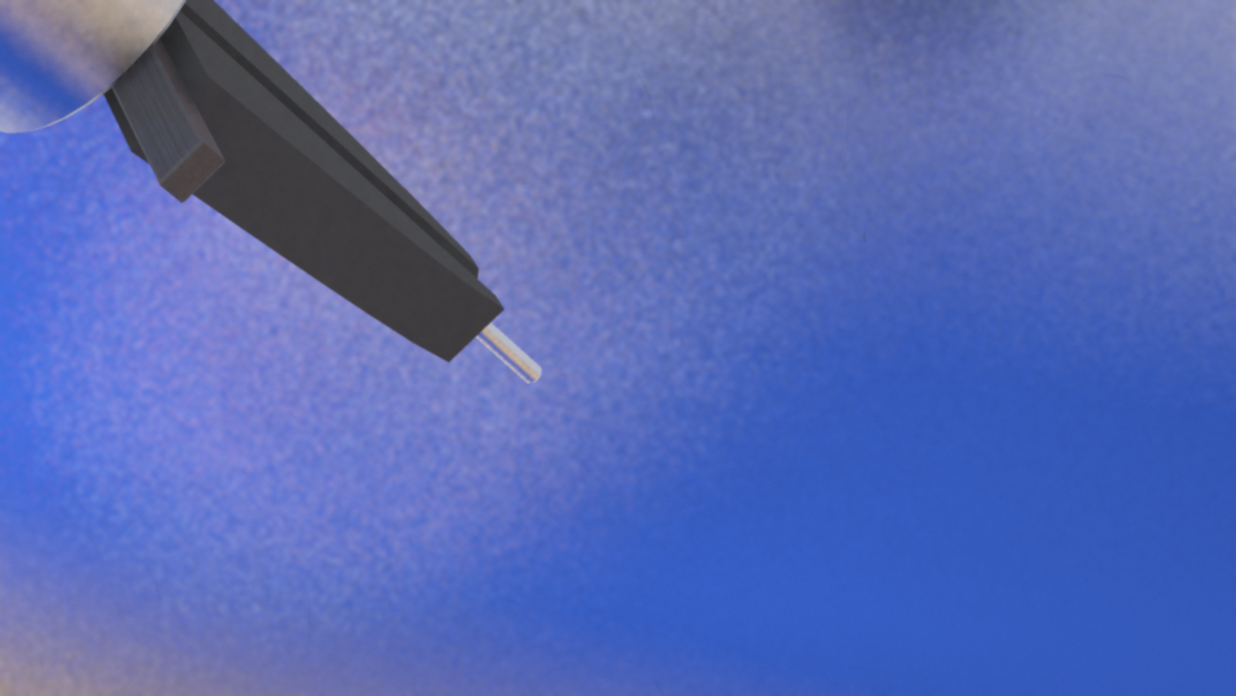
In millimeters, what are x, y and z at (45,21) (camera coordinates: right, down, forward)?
(-93, -53, 526)

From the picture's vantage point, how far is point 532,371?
0.624 m

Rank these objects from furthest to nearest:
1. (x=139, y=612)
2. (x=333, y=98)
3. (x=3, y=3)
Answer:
(x=139, y=612) → (x=333, y=98) → (x=3, y=3)

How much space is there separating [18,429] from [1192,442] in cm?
32.8

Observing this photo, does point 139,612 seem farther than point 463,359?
Yes

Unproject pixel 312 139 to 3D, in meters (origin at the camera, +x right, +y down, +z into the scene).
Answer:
(-0.054, -0.037, 0.572)

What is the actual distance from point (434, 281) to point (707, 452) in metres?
0.173

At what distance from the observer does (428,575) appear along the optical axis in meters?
0.803

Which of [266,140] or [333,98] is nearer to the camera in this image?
[266,140]

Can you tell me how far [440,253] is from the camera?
59.4 cm

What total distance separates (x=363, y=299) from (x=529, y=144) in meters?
0.168

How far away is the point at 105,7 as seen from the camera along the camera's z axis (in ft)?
1.735

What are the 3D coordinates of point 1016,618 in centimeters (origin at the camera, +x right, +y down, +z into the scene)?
(8.9, 6.0, 72.2)

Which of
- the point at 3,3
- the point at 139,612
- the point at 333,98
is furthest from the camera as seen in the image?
the point at 139,612

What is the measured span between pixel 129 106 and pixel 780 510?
25.6 centimetres

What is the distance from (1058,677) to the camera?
2.369 feet

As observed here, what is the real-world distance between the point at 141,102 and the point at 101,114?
281 millimetres

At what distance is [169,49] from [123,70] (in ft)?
0.042

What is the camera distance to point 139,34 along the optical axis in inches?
21.01

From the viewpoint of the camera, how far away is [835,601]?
0.745 metres

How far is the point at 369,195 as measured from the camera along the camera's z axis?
0.577 meters

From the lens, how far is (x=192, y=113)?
1.707 ft

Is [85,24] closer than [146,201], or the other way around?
[85,24]
